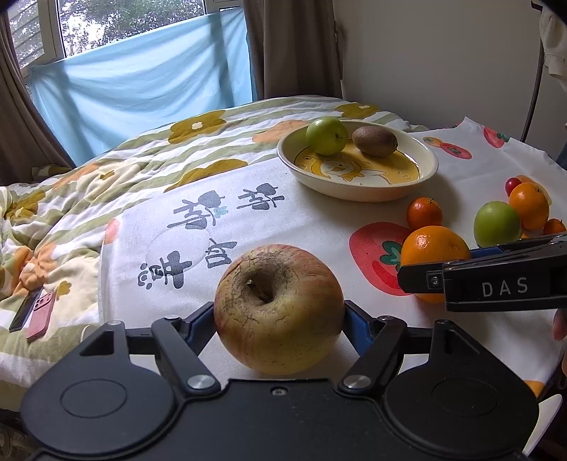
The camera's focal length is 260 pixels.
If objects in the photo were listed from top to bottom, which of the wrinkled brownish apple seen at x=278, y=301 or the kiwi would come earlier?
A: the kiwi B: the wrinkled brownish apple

A

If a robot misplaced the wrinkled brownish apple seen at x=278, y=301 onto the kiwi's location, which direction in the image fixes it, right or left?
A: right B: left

B

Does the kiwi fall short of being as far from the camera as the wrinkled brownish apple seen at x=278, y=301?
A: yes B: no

B

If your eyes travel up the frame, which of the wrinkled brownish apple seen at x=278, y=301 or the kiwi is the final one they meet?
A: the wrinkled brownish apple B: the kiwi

B

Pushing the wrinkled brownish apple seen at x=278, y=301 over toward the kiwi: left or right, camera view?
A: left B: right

B

